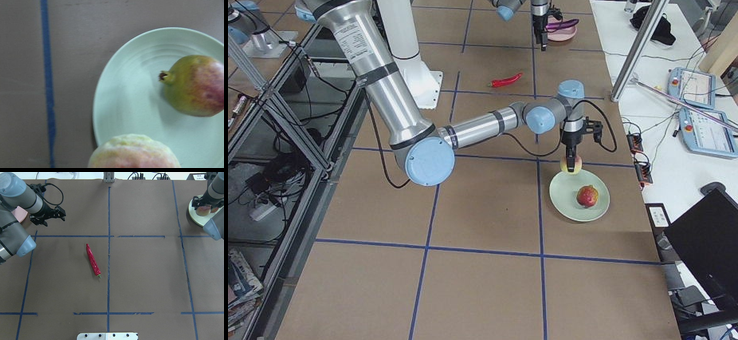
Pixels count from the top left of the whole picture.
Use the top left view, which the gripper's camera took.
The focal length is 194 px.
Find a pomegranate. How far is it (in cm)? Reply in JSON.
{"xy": [200, 85], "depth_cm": 20.9}
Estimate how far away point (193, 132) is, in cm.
26.7
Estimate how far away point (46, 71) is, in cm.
26.3
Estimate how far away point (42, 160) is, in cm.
23.7
